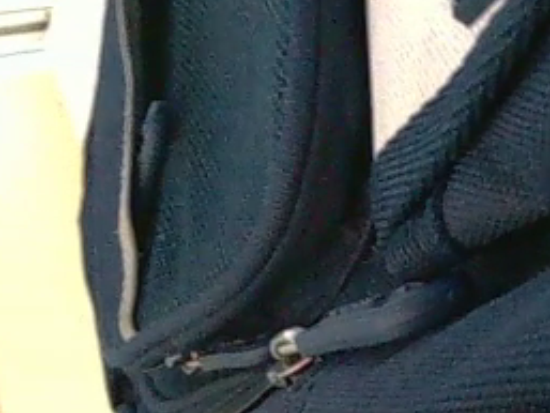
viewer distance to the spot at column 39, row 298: 670 mm
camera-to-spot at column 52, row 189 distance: 702 mm
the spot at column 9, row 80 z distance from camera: 719 mm
